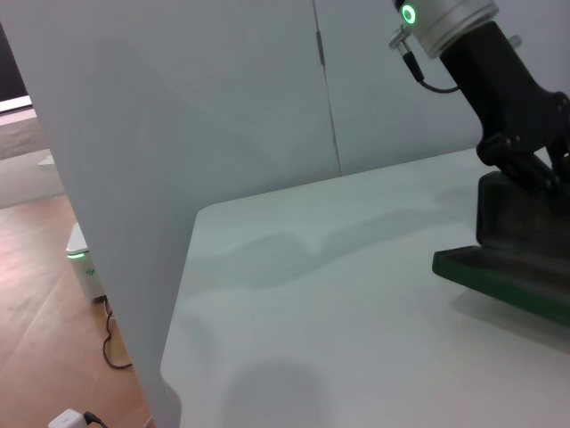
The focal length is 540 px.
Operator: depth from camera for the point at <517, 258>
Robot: 439 mm.
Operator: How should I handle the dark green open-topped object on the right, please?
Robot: Hold it firmly by an edge and keep it level in case there is anything inside.
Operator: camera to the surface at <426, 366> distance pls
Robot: 400 mm.
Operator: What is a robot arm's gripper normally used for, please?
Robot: Grasping and moving objects.
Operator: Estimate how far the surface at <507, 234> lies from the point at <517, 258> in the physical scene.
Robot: 32 mm.
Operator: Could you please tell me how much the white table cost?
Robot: The photo can't show that.
